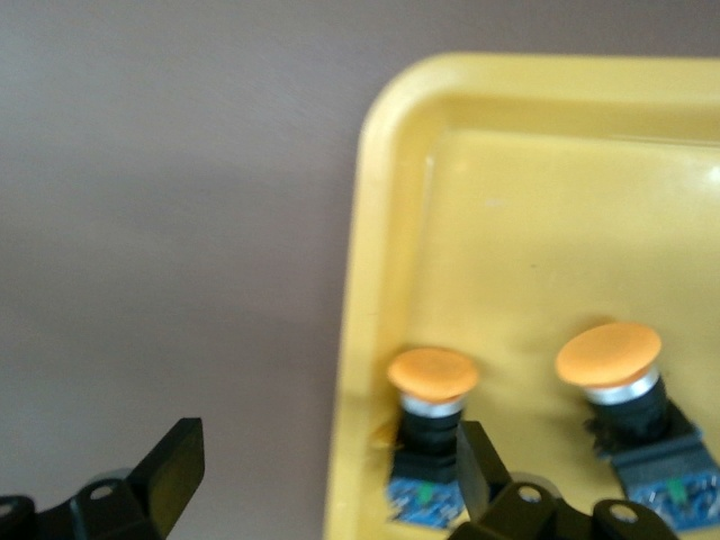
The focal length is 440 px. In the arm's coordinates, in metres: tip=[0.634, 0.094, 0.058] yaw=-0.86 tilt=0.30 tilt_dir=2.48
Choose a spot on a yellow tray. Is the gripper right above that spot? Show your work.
Yellow tray: pixel (538, 191)
Going straight down, the gripper lands at: (361, 389)
Error right in the picture ≈ 0.073 m
Error up in the picture ≈ 0.088 m
Picture right, in the arm's axes = (cos(yaw), sin(yaw)) = (cos(-0.86), sin(-0.86)) = (0.652, -0.758)
Picture up, in the arm's axes = (-sin(yaw), cos(yaw)) = (0.758, 0.652)
Move = error right × picture right + error up × picture up = 0.073 × (0.652, -0.758) + 0.088 × (0.758, 0.652) = (0.114, 0.002) m
Target = tip + move = (0.634, 0.094) + (0.114, 0.002) = (0.748, 0.096) m
Length of the move = √(0.114² + 0.002²) = 0.114 m
Lined up (within 0.02 m)? 0.114 ≥ 0.02, so no
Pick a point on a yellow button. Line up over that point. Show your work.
Yellow button: pixel (611, 354)
Going straight down, the gripper lands at: (361, 389)
Error right in the picture ≈ 0.100 m
Error up in the picture ≈ 0.025 m
Picture right, in the arm's axes = (cos(yaw), sin(yaw)) = (cos(-0.86), sin(-0.86)) = (0.652, -0.758)
Picture up, in the arm's axes = (-sin(yaw), cos(yaw)) = (0.758, 0.652)
Move = error right × picture right + error up × picture up = 0.100 × (0.652, -0.758) + 0.025 × (0.758, 0.652) = (0.084, -0.060) m
Target = tip + move = (0.634, 0.094) + (0.084, -0.060) = (0.718, 0.034) m
Length of the move = √(0.084² + (-0.060)²) = 0.103 m
Lined up already (within 0.02 m)? 0.103 ≥ 0.02, so no
